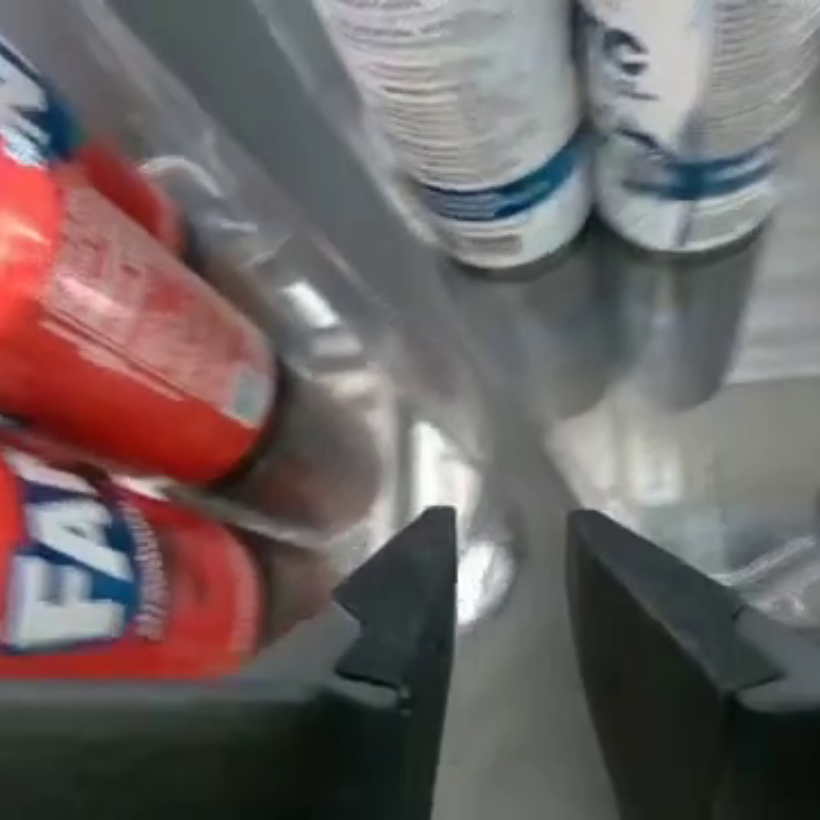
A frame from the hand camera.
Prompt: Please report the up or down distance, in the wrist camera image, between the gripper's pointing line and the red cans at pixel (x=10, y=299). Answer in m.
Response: up 0.028 m

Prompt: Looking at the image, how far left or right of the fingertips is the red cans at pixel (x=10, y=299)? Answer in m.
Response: left 0.095 m

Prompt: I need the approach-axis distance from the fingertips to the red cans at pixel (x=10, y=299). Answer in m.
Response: about 0.044 m

